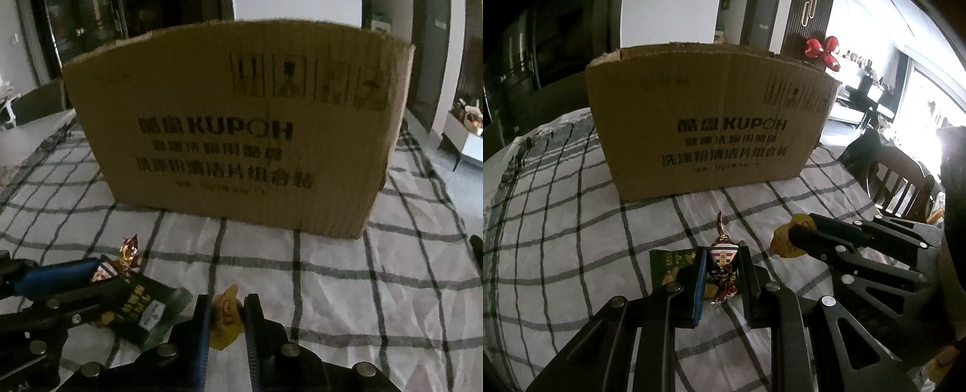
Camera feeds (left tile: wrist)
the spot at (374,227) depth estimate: 20 centimeters.
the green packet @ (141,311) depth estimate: 14 centimeters.
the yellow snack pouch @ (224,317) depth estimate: 11 centimeters.
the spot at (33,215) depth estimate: 24 centimeters.
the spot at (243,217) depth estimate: 20 centimeters.
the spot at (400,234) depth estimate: 19 centimeters.
